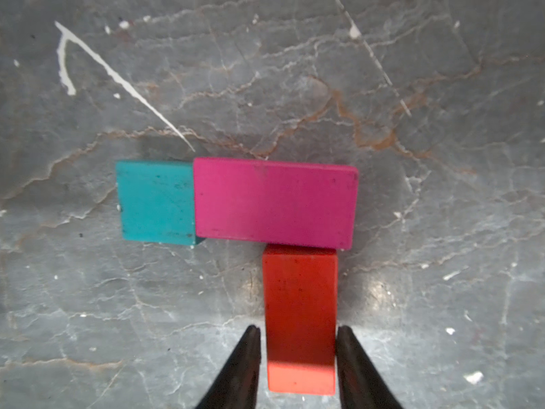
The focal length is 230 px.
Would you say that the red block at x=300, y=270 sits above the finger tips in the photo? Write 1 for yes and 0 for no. 1.
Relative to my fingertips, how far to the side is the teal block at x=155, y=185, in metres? Close to 0.057 m left.
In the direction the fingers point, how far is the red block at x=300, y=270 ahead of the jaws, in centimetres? I'd say 0.5 cm.
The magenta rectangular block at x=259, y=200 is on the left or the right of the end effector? Hmm, left.
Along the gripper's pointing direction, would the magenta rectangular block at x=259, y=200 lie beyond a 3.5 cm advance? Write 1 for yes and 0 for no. 0
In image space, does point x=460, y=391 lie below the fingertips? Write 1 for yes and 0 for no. 1.
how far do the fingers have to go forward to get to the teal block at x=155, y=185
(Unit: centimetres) Close to 1.7 cm.
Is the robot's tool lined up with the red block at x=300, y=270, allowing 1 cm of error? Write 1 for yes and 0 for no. 0
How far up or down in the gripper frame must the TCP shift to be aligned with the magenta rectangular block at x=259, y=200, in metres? Move 0.051 m up.
